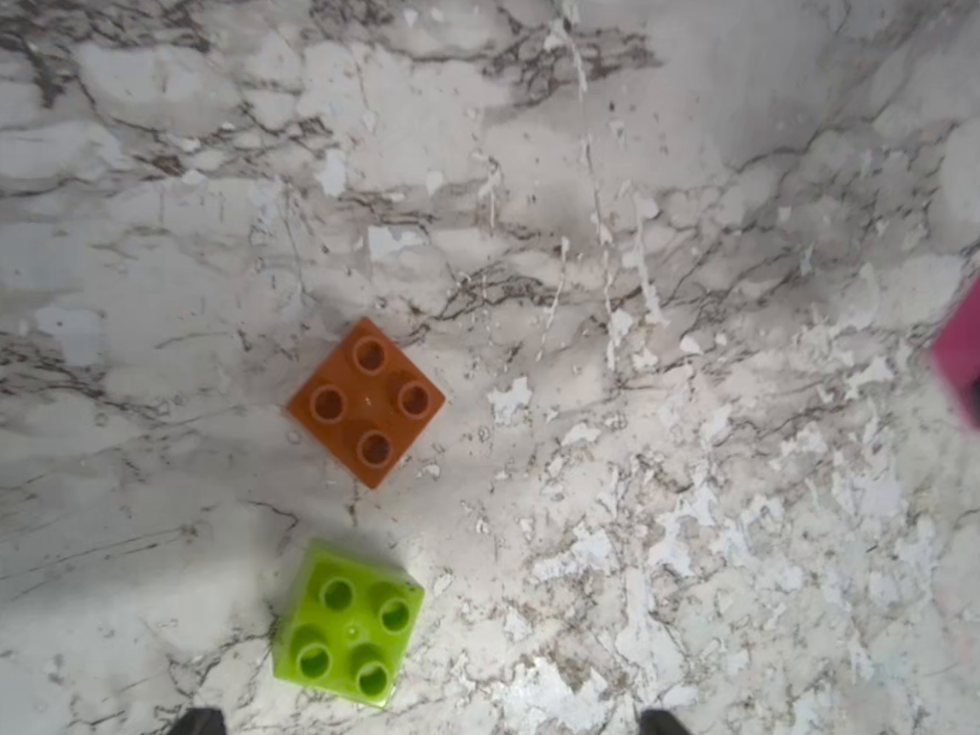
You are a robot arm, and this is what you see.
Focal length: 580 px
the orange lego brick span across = 0.031m
